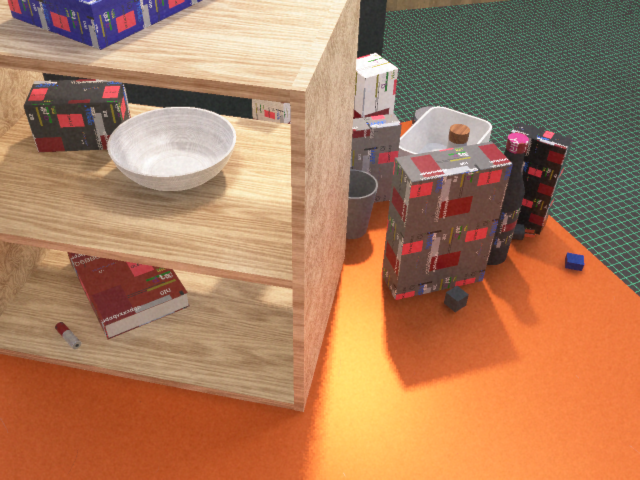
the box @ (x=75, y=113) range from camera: 34.0 inches
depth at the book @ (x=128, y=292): 38.8 inches
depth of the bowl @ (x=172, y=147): 35.3 inches
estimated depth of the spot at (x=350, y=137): 37.0 inches
